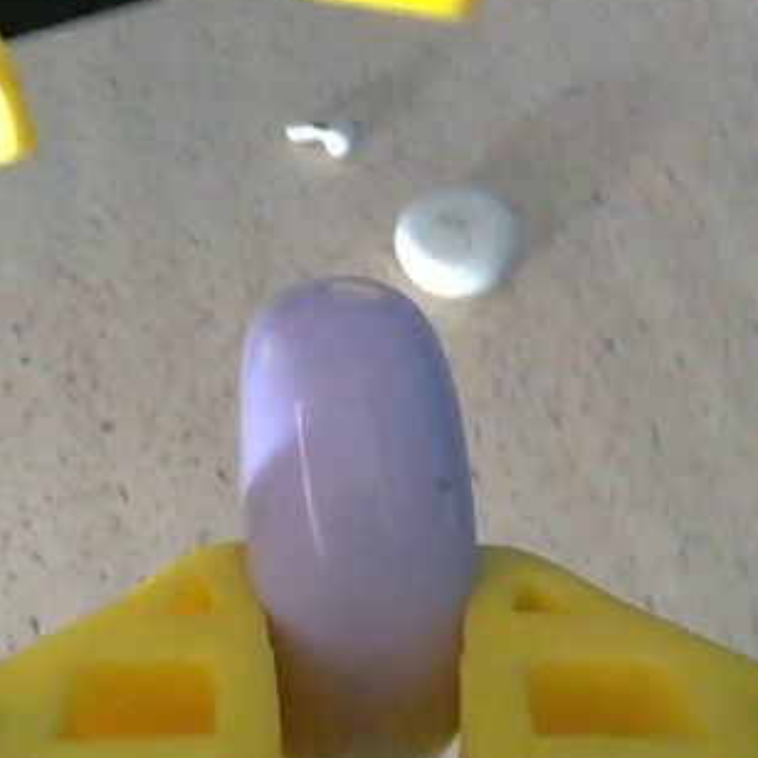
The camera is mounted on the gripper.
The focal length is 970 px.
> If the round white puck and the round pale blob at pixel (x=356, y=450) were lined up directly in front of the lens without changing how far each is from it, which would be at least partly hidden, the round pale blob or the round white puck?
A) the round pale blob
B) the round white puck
B)
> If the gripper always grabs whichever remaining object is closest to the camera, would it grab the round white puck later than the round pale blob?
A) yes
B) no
A)
